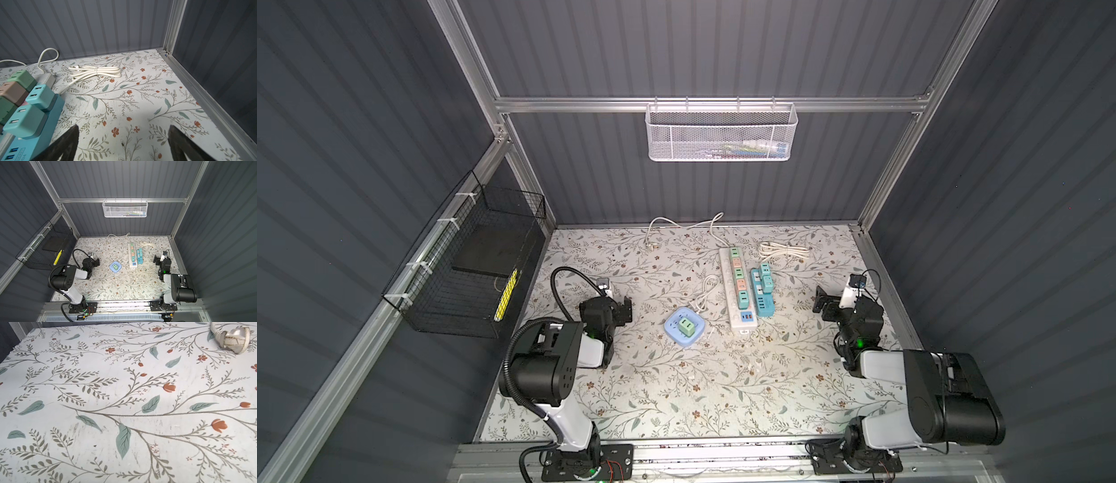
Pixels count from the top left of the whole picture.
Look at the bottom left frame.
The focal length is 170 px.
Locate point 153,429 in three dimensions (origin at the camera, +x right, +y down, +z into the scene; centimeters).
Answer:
(2.7, 2.7, 18.0)

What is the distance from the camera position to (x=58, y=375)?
0.887 feet

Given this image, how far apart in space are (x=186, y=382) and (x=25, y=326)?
38.2cm

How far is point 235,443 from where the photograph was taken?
6.06 inches

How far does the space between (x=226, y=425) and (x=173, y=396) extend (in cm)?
6.5

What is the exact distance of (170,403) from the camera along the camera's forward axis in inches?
7.92

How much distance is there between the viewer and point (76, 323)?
43.1cm

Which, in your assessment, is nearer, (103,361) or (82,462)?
(82,462)

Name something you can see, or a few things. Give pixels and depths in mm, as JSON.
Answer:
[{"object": "plug", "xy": [235, 339], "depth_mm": 228}]

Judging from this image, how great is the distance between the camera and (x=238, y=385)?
0.204 m

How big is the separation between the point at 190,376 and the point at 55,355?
22.4cm

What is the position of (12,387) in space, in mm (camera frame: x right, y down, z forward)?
(-167, -18, 267)

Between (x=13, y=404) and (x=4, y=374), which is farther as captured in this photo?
(x=4, y=374)

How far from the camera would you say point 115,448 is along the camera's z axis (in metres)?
0.171

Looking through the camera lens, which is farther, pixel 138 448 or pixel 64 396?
pixel 64 396

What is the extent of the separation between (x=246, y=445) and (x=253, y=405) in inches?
2.03

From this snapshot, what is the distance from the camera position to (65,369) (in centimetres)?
27.9

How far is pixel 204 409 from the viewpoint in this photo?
186 millimetres
